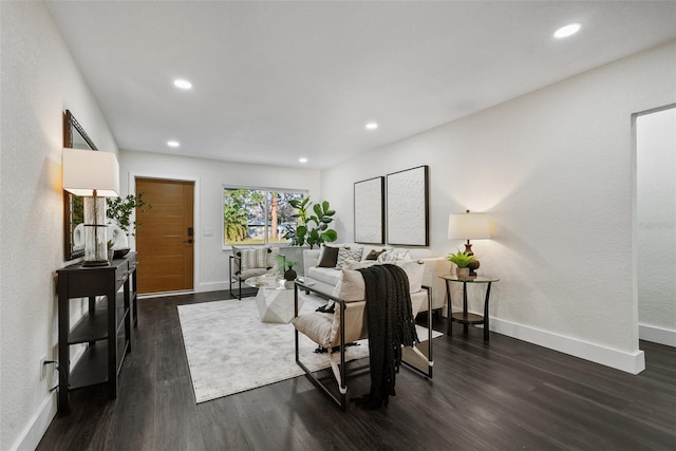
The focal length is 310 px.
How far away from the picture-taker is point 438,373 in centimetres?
253

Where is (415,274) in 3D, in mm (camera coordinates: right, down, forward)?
(611, 383, 2408)

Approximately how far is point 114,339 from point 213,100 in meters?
2.50

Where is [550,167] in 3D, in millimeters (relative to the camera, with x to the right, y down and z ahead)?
(2136, -583, 3068)

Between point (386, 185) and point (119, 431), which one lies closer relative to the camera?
point (119, 431)

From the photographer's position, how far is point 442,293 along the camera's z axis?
3.98m

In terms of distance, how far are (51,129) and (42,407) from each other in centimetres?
173

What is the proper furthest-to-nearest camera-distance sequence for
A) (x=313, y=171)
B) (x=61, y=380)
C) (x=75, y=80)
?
(x=313, y=171) → (x=75, y=80) → (x=61, y=380)

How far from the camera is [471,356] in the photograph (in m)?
2.87

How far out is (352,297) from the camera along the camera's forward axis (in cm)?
207

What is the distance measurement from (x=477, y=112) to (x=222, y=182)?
4698mm

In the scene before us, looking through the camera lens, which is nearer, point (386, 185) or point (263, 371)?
point (263, 371)

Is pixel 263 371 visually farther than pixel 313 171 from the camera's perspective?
No

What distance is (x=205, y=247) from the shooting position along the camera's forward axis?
5910 mm

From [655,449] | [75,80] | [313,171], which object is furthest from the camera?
[313,171]

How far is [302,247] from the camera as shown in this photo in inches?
265

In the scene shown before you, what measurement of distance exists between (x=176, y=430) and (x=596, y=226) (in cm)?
362

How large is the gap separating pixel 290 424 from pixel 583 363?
2.60 m

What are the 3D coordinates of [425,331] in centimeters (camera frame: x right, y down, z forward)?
(101, 122, 353)

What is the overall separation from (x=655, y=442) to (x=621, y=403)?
39 cm

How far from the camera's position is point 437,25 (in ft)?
7.07

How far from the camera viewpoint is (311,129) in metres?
4.36

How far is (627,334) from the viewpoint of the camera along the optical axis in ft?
8.43
